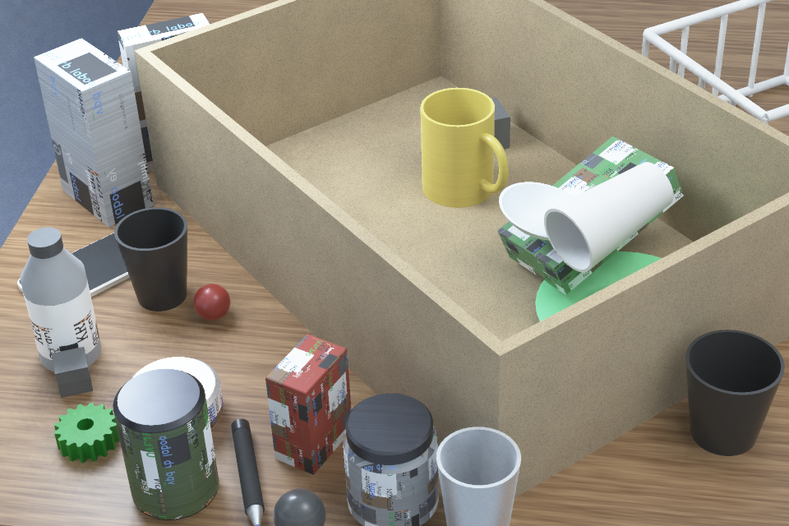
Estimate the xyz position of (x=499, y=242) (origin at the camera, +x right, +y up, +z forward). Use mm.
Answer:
(109, 22, 1444)

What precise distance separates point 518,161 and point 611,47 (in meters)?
0.19

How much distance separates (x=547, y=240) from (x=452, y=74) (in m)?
0.41

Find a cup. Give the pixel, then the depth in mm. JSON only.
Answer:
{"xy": [156, 265], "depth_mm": 1333}

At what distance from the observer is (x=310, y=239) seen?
4.143 feet

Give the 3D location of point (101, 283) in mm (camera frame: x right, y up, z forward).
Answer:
(-295, -21, 1401)

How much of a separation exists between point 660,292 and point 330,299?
306mm

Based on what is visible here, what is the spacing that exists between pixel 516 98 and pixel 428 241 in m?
0.25

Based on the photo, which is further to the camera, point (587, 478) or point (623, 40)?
point (623, 40)

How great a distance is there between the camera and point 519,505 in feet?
3.81

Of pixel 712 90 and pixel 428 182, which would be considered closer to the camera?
pixel 428 182

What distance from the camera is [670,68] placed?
4.922 ft

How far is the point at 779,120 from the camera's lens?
1.61m

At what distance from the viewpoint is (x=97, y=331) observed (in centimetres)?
131.9

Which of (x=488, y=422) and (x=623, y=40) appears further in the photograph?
(x=623, y=40)

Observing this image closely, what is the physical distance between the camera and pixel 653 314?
115.6 centimetres

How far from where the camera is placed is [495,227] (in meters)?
1.46

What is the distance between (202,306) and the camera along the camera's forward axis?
1.34 m
